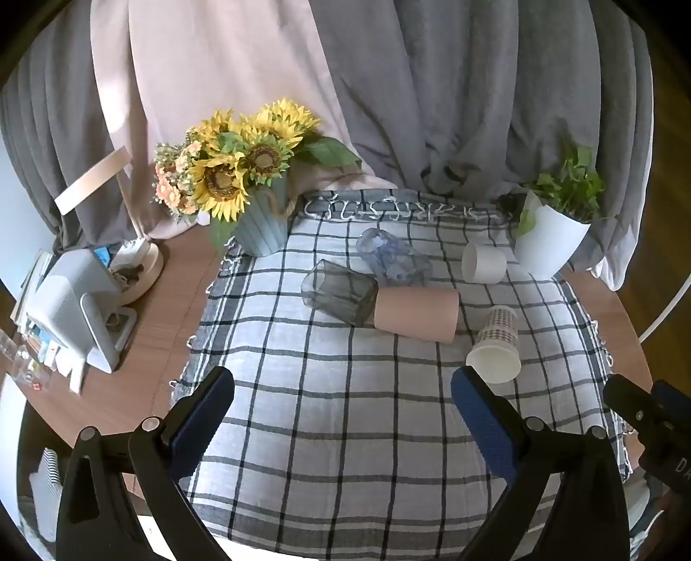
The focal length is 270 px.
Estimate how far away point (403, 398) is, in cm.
30.5
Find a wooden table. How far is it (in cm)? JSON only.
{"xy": [172, 294], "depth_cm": 44.7}
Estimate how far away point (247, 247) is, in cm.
47.3
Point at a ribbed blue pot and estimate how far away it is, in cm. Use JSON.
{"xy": [263, 225], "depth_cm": 42.9}
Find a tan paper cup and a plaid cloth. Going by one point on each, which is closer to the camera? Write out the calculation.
Tan paper cup: at (416, 312), depth ≈ 32.1 cm
Plaid cloth: at (345, 431), depth ≈ 28.2 cm
Depths: 28.2 < 32.1
Closer: plaid cloth
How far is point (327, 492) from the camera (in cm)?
23.4
